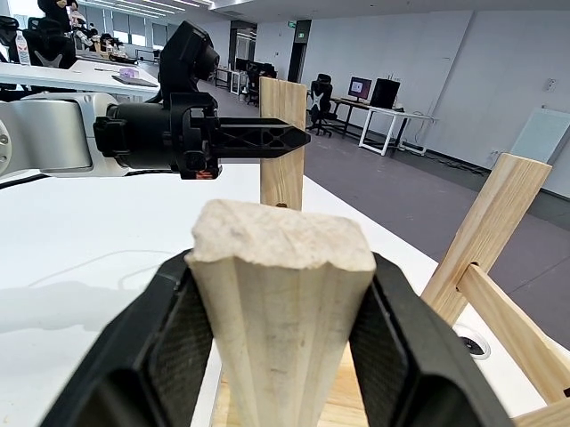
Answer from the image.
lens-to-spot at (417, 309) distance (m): 0.060
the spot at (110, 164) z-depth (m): 0.206
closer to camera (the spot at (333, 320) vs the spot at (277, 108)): spot at (333, 320)
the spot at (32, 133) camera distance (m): 0.184
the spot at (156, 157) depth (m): 0.204
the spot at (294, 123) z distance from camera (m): 0.215
